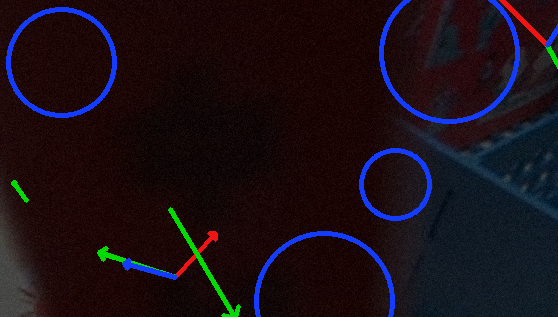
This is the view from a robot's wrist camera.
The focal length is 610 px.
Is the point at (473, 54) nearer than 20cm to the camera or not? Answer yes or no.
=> No.
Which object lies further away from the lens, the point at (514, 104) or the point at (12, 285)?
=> The point at (514, 104).
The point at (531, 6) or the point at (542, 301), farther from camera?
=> The point at (531, 6).
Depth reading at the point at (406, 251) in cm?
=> Around 26.6cm.
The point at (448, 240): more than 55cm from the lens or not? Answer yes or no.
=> No.
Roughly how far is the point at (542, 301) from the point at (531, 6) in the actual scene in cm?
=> Around 19.6cm.
